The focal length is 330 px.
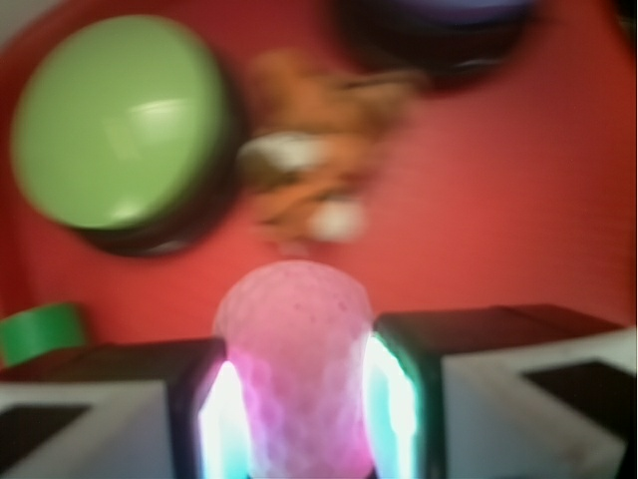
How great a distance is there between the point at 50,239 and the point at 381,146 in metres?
0.15

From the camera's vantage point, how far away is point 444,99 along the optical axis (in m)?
0.12

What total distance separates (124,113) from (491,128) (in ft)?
0.44

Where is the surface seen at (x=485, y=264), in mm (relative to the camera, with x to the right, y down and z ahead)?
(69, 8, 121)

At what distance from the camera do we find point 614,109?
12.0 centimetres

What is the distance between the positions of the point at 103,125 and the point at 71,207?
30 mm

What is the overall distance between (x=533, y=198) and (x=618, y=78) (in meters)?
0.07

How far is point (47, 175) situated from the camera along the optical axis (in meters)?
0.11

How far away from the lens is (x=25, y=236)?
0.454 feet

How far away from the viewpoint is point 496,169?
122 millimetres

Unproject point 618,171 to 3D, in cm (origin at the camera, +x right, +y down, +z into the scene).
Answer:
(12.6, -2.9, 11.8)

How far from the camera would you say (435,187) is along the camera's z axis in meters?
0.12

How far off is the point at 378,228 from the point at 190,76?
84 millimetres

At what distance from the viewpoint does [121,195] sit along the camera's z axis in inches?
4.16

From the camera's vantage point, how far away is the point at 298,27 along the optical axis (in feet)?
0.43

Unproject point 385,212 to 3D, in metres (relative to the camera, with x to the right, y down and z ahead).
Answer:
(0.031, -0.012, 0.125)

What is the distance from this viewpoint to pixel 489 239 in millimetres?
121

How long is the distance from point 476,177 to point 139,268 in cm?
13.7
